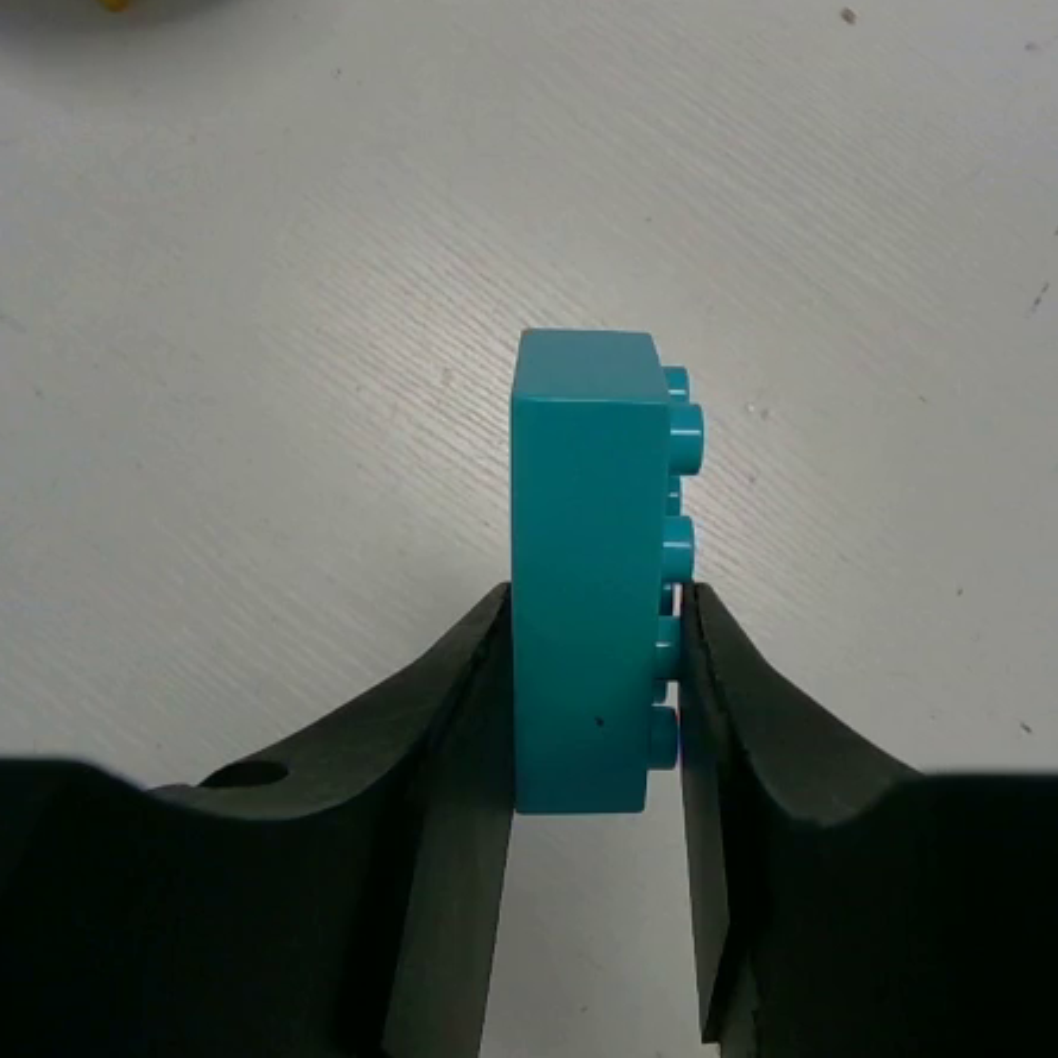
Estimate the physical length of the lego from the picture. Tell me briefly.

That's around 0.069 m.

will need to grip the lego, how wide is it
Tell me briefly.

Probably around 0.024 m.

depth from camera for the lego
Tell me briefly.

0.111 m.

